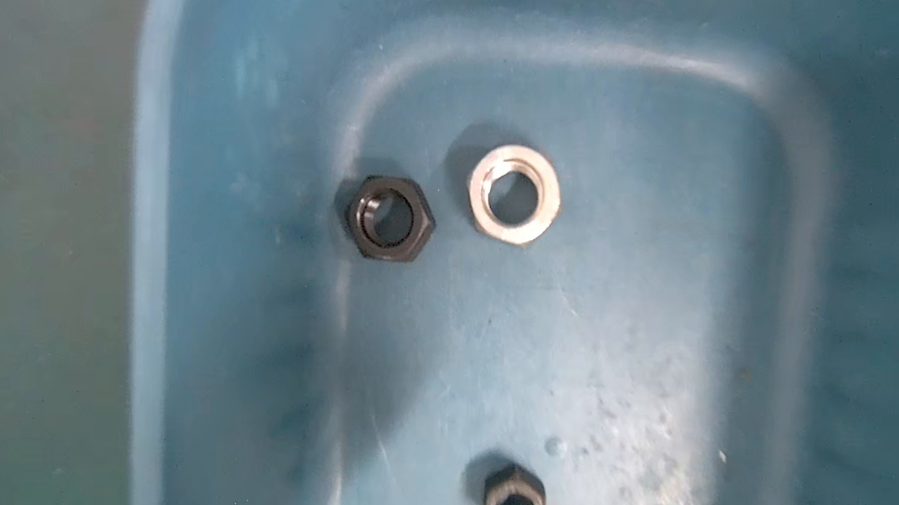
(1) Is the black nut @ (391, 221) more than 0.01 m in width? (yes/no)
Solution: Yes.
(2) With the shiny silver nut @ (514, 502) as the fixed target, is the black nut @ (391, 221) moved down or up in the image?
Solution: Down.
